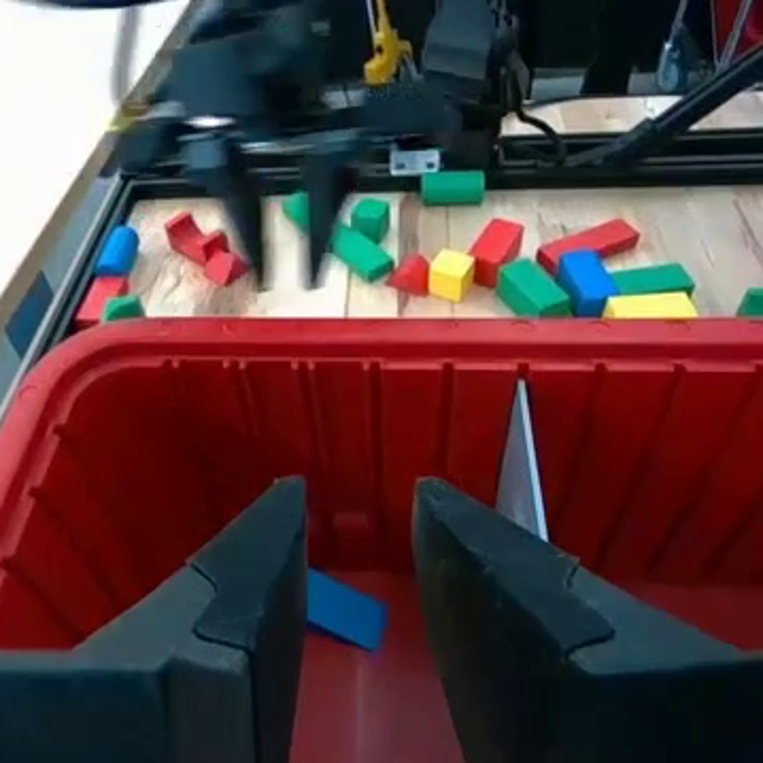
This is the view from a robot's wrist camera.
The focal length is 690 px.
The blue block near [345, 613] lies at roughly 16 inches from the camera.
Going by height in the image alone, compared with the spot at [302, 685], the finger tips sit higher.
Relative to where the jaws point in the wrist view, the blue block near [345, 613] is 8 inches down.
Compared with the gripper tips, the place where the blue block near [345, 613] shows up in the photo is lower.
